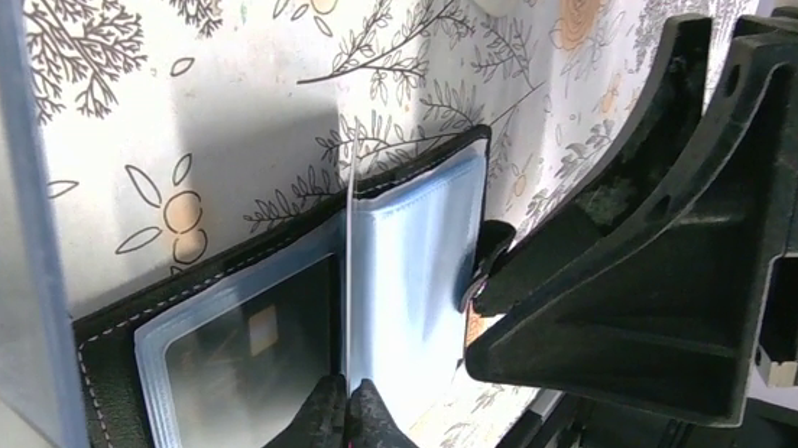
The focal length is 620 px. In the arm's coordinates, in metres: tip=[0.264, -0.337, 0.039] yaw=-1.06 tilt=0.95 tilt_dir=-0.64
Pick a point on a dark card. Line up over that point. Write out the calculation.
Dark card: pixel (245, 350)
Spot straight below the gripper: (278, 358)
Gap right in the picture: about -0.011 m
Gap up in the picture: about 0.009 m
Picture right, in the arm's axes = (cos(yaw), sin(yaw)) = (cos(-1.06), sin(-1.06)) = (0.489, -0.872)
Picture up, in the arm's axes = (-sin(yaw), cos(yaw)) = (0.872, 0.489)
Move = gap right * picture right + gap up * picture up = -0.011 * (0.489, -0.872) + 0.009 * (0.872, 0.489) = (0.002, 0.014) m
New position = tip + move = (0.264, -0.337) + (0.002, 0.014) = (0.266, -0.323) m
Length of the move = sqrt(0.002^2 + 0.014^2) = 0.014 m
Lined up before the move (within 0.02 m)? 0.014 < 0.02, so yes
